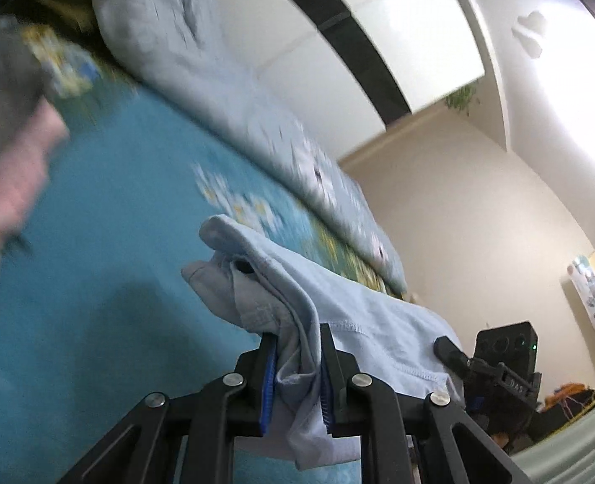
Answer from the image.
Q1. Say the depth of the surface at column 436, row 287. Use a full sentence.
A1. The surface at column 436, row 287 appears at a camera distance of 2.15 meters.

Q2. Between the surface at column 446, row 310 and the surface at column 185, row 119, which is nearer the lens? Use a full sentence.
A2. Between the surface at column 185, row 119 and the surface at column 446, row 310, the one more in the foreground is the surface at column 185, row 119.

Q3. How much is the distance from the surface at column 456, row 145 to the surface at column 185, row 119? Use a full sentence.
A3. In the real scene, the surface at column 456, row 145 and the surface at column 185, row 119 are separated by 3.34 meters, point to point.

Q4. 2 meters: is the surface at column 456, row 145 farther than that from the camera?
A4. Yes

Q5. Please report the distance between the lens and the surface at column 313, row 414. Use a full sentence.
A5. From where the picture was taken, the surface at column 313, row 414 is about 0.09 meters away.

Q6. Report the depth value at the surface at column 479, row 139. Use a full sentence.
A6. The z-distance from the camera to the surface at column 479, row 139 is 2.50 meters.

